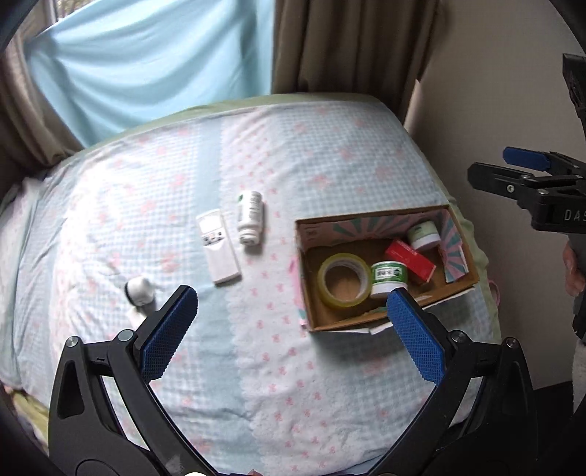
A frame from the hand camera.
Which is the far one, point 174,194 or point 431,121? point 431,121
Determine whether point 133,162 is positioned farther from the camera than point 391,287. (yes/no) yes
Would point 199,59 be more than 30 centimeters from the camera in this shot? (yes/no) yes
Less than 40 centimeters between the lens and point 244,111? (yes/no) no
